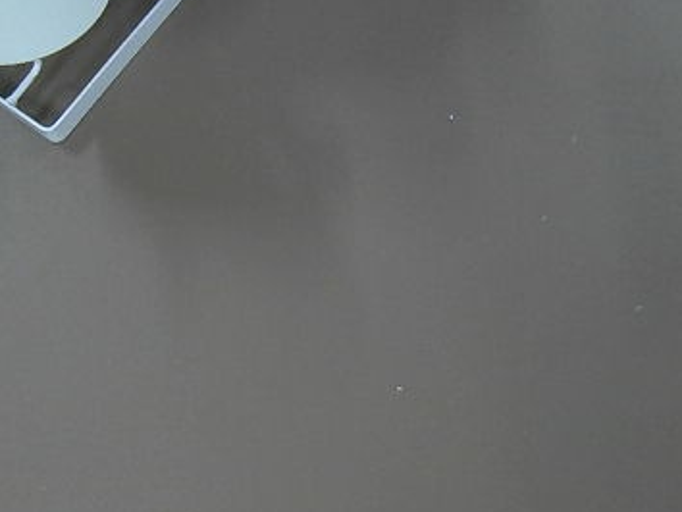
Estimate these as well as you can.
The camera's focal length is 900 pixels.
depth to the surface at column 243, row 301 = 38.8 centimeters
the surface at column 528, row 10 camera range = 42.7 centimeters
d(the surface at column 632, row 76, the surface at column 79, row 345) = 27.7 centimeters
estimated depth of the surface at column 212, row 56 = 41.7 centimeters
